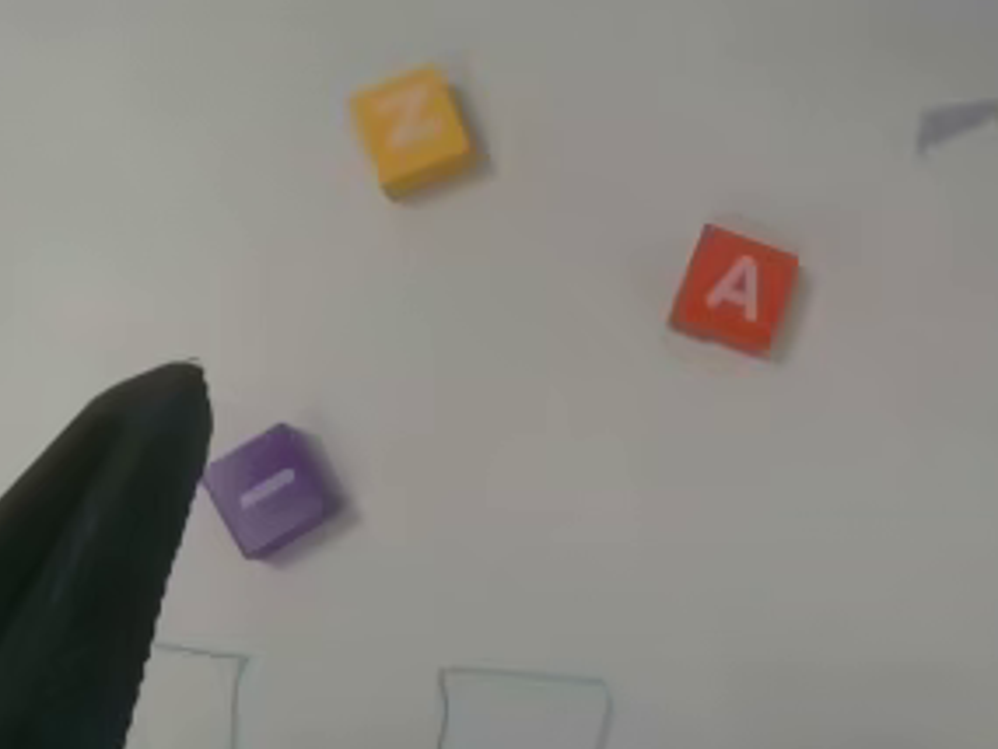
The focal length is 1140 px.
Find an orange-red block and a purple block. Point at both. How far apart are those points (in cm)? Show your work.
Orange-red block: at (737, 292), depth: about 33.3 cm
Purple block: at (260, 481), depth: about 33.1 cm
Difference in the image plane: about 14.9 cm
Depth difference = 33.3 - 33.1 = 0.2 cm
Total distance = sqrt(difference in the image plane^2 + depth difference^2) = sqrt(14.9^2 + 0.2^2) = 14.9 cm
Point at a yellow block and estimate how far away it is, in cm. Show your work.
Position in the image: (400, 113)
Opposite edges: (393, 82), (433, 183)
Apparent span = sqrt((433 - 393)^2 + (183 - 82)^2) = 109 px
Physical span: about 3.3 cm
Distance from the camera = focal length * physical span / apparent span = 1140 * 3.3 / 109 = 34.5 cm
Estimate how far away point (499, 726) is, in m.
0.34
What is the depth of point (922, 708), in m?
0.33
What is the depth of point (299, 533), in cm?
33.4
